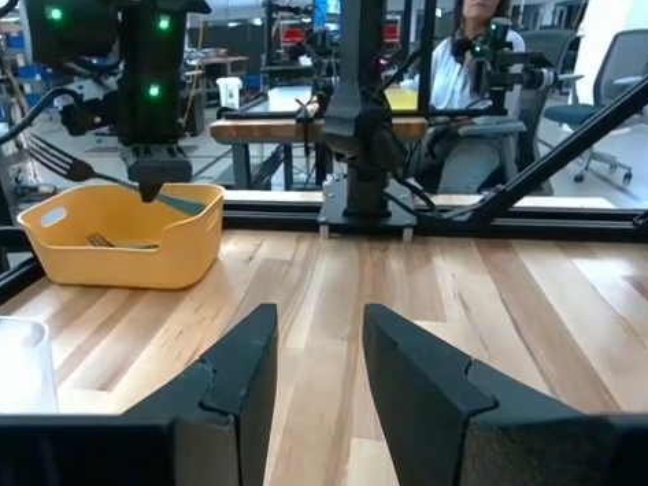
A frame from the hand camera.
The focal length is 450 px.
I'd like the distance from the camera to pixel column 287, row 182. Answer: Around 273.5 cm.
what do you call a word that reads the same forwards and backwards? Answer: it's called a palindrome.
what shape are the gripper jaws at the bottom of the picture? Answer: they're angular wedges that narrow toward flat tips.
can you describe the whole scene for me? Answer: a pair of dark gripper jaws points out over a light wood tabletop, with another robot arm over on the left holding utensils above a basket. black metal framing runs along the back of the table. behind it is a busy lab-like room with chairs, equipment and someone sitting down.
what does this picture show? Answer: it shows a robot workspace with a wooden tabletop, where an arm is holding utensils over a basket.
